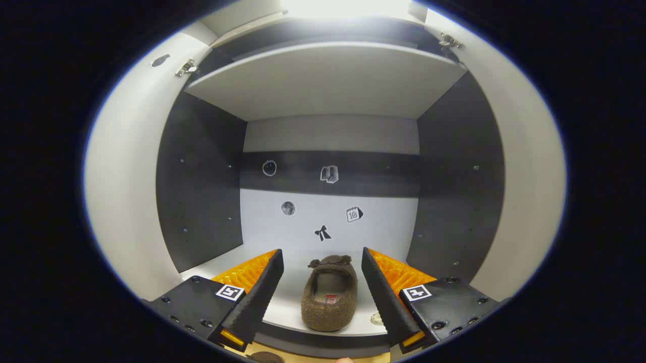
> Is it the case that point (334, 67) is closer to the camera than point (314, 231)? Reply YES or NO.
YES
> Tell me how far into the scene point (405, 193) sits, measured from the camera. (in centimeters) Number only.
34.9
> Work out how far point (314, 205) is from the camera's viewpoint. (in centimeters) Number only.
38.5
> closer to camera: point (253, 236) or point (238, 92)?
point (238, 92)
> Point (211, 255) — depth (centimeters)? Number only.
28.3
